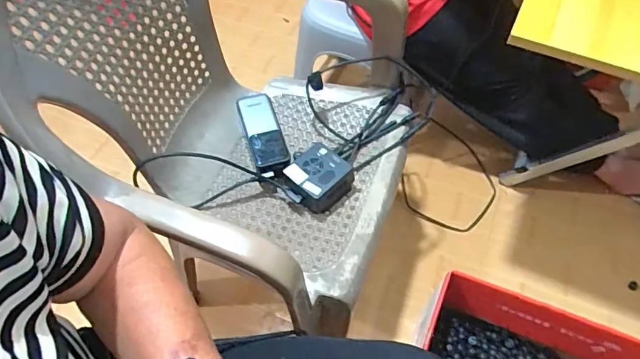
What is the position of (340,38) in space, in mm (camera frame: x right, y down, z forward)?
(41, -283, 911)

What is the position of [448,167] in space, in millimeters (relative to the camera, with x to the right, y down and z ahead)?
(302, -28, 1067)

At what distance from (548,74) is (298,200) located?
550mm

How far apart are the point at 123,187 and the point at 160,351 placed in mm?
194

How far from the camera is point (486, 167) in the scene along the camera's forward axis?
1.097 metres

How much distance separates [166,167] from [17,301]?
46.1 cm

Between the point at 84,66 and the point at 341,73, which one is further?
the point at 341,73

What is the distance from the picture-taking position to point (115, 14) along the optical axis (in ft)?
1.804

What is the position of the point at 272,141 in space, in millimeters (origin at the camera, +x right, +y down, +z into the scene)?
(-70, -56, 671)

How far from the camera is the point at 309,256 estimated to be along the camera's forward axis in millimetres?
613

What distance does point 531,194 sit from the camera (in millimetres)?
1041

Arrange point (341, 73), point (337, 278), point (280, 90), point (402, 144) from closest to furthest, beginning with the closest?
point (337, 278)
point (402, 144)
point (280, 90)
point (341, 73)

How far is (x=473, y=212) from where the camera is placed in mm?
1006

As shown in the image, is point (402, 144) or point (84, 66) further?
point (402, 144)

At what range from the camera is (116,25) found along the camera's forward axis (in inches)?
21.72

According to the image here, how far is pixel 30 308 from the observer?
25.3cm

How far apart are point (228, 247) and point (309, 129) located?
0.375 meters

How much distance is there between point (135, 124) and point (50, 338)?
1.210 feet

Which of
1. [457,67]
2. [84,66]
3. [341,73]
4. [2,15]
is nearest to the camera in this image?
[2,15]

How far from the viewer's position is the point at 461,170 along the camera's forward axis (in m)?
1.059

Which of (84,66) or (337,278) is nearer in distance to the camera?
(84,66)

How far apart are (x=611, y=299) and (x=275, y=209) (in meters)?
0.713

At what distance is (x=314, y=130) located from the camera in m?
0.756
